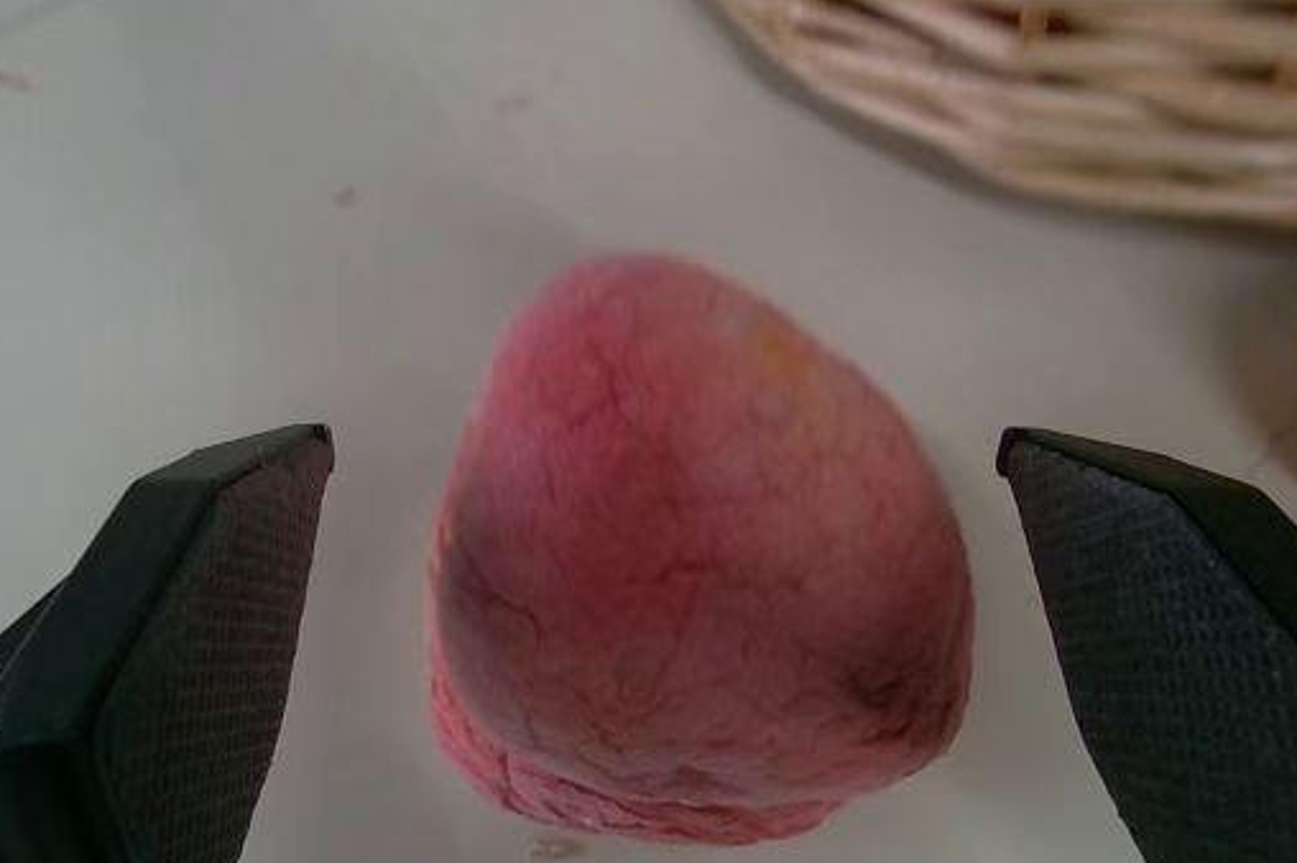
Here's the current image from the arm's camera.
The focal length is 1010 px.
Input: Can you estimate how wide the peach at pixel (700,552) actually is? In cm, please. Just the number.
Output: 5.3
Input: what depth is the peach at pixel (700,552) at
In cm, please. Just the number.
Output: 8.9
